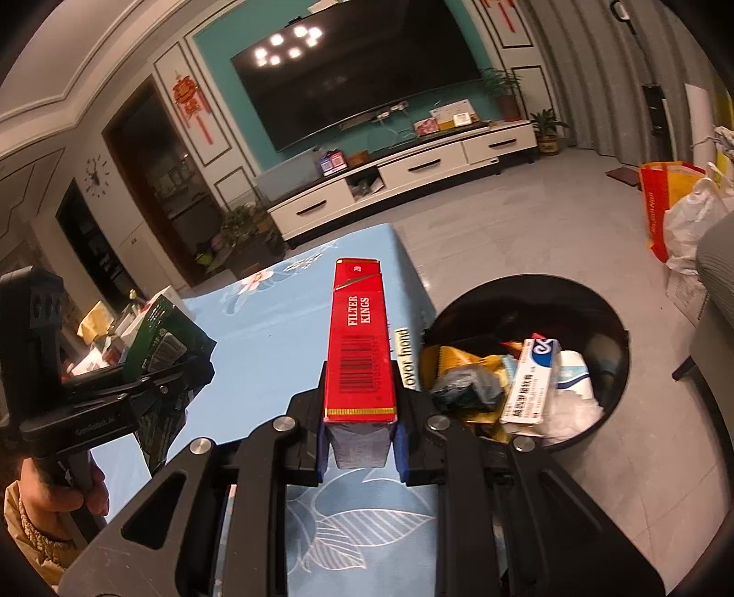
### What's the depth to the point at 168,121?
1.637 metres

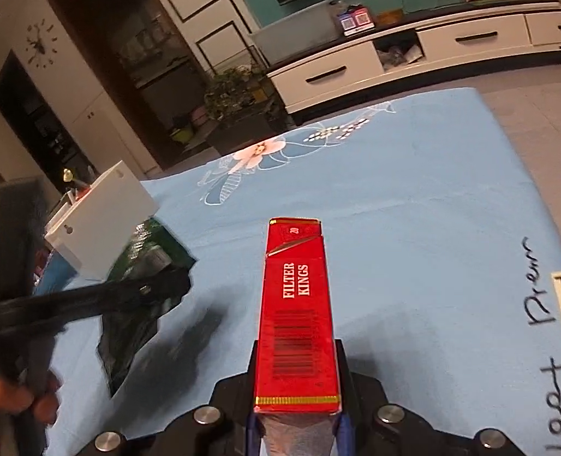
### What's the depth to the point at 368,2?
1.566 metres

